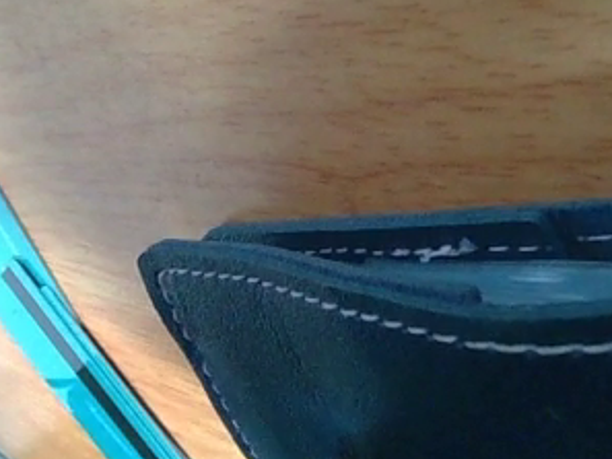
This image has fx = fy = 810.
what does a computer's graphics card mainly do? it handles drawing images and video for the screen.
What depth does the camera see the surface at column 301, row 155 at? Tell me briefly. 0.091 meters from the camera.
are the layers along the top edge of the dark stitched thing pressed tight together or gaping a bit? they're gaping a bit, so you can see in between them.
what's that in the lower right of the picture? it looks like a dark wallet or card holder with pale stitching.
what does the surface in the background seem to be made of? wood, or something with a wood-grain look
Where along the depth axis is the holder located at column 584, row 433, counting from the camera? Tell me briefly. About 0.064 meters.
